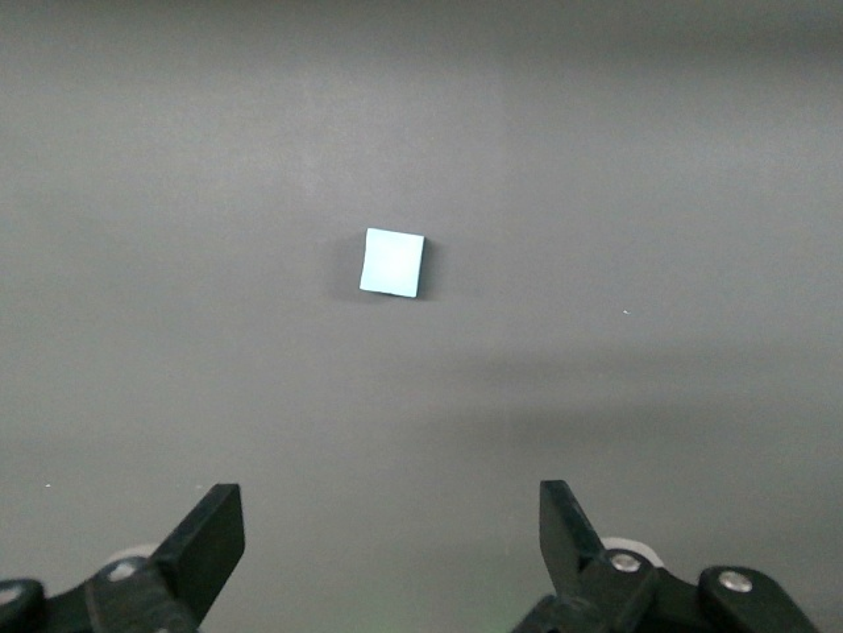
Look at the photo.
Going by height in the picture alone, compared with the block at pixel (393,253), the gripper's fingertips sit lower.
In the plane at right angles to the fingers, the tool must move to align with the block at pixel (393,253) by 0.9 inches to the left and 3.9 inches up.
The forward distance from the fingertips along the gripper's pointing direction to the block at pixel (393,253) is 14.7 inches.
